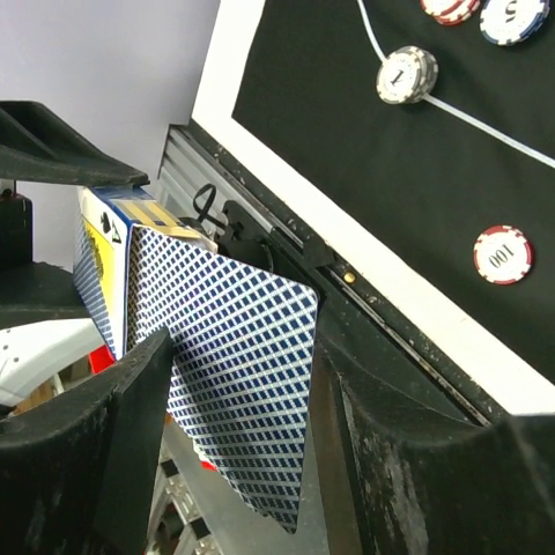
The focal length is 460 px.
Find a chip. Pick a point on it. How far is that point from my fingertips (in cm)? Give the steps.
Where the fingertips would meet: pixel (237, 340), depth ≈ 14.9 cm
Chip: pixel (503, 253), depth ≈ 32.3 cm
Ahead = object depth − fingertip depth = 32.3 − 14.9 = 17.4 cm
Right of the fingertips ≈ 18.3 cm
Down from the fingertips ≈ -3.8 cm
Distance = √(ahead² + right² + down²) = √(17.4² + 18.3² + (-3.8)²) = 25.5 cm
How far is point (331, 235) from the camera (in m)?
0.461
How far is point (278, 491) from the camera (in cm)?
12.1
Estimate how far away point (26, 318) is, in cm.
22.2
